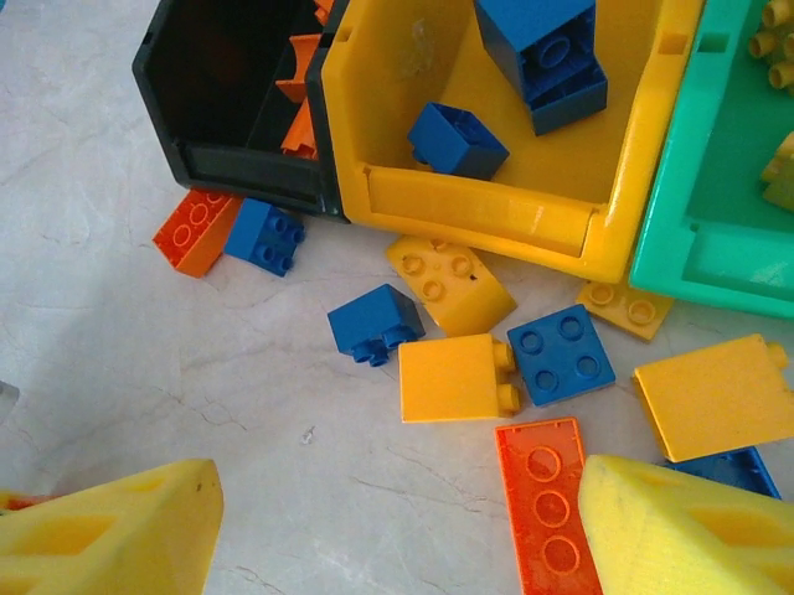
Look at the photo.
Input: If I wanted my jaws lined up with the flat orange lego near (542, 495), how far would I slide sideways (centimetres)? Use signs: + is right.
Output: 5.5
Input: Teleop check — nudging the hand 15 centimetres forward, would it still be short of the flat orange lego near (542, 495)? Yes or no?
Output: no
